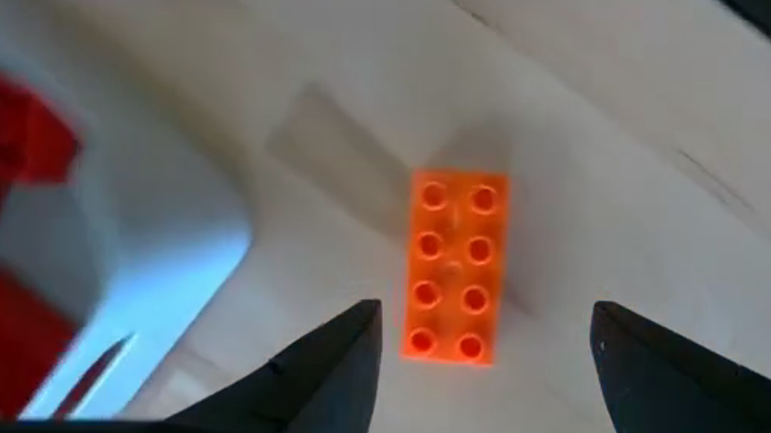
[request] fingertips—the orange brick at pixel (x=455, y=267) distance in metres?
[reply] 0.055m
